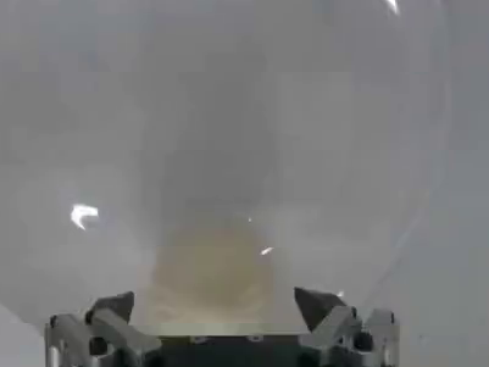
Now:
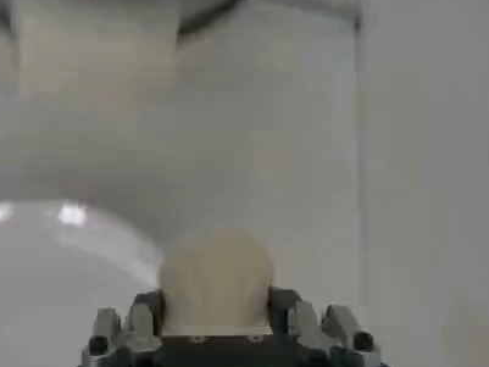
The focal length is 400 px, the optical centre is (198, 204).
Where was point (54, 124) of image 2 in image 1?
out of view
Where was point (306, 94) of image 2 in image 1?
out of view
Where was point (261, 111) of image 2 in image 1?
out of view
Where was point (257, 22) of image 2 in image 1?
out of view
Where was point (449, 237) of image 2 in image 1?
out of view
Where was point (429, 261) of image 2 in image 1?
out of view
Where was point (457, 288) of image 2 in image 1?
out of view
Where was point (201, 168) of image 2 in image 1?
out of view
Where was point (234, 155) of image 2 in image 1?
out of view
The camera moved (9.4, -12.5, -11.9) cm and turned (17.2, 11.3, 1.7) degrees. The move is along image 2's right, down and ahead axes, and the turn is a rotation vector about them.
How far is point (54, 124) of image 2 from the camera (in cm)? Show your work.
In image 1: out of view, so can't triangulate
Depth ≈ 38.1 cm
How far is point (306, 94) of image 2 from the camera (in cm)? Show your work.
In image 1: out of view, so can't triangulate
Depth ≈ 47.4 cm
